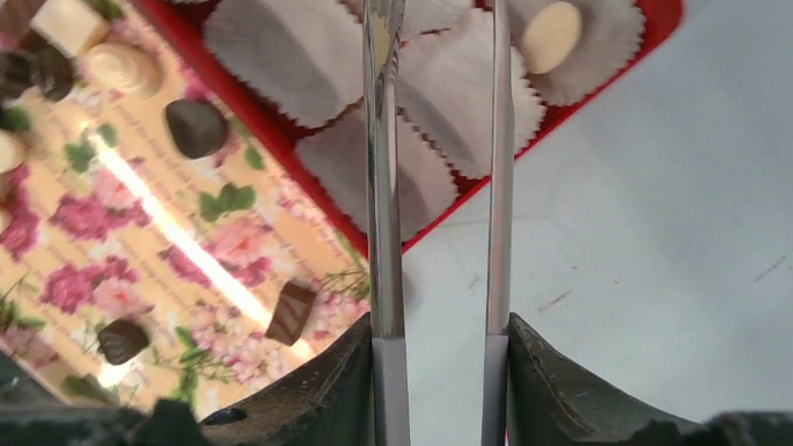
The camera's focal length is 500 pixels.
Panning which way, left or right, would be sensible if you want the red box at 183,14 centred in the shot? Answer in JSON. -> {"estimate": "left"}
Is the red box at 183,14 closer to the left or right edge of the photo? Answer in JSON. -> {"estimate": "left"}
